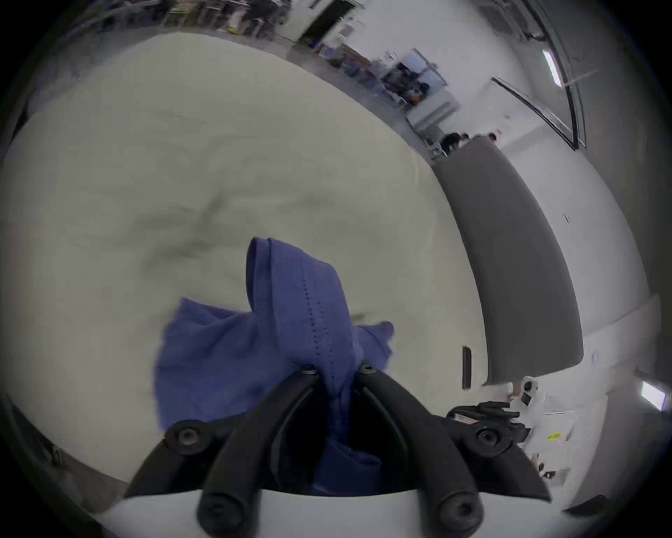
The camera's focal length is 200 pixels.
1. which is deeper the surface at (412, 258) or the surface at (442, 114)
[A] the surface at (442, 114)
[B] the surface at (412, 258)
[A] the surface at (442, 114)
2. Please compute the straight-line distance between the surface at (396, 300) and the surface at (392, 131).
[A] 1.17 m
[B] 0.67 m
[A] 1.17 m
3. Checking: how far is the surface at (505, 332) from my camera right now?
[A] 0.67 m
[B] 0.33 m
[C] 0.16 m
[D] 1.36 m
[A] 0.67 m
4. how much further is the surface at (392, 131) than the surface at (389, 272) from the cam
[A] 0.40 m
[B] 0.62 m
[B] 0.62 m
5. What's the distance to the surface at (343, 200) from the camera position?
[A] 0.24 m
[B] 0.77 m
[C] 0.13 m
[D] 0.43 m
[D] 0.43 m
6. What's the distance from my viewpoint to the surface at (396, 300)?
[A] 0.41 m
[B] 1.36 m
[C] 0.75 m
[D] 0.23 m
[A] 0.41 m
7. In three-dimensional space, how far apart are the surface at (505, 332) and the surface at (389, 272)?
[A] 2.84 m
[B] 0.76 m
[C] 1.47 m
[B] 0.76 m
